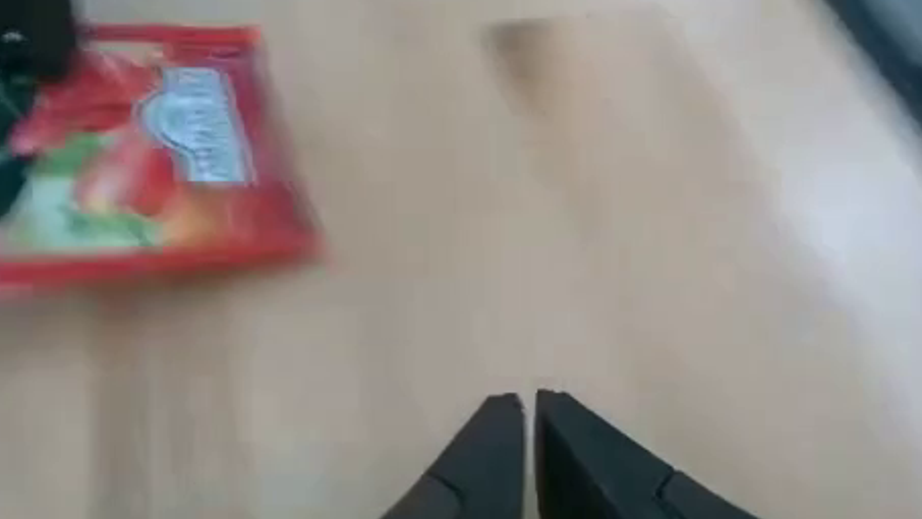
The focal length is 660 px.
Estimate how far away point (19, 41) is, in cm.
12.7
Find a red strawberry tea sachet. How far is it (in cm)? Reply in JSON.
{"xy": [11, 184], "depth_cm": 12.1}
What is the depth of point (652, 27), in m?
0.174
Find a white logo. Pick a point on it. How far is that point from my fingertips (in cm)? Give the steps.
Where the fingertips would meet: pixel (522, 411), depth ≈ 11.0 cm
White logo: pixel (186, 114), depth ≈ 13.9 cm
Ahead = object depth − fingertip depth = 13.9 − 11.0 = 2.9 cm
Right of the fingertips ≈ -6.8 cm
Down from the fingertips ≈ -5.7 cm
Distance = √(ahead² + right² + down²) = √(2.9² + (-6.8)² + (-5.7)²) = 9.3 cm
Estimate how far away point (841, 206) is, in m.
0.149
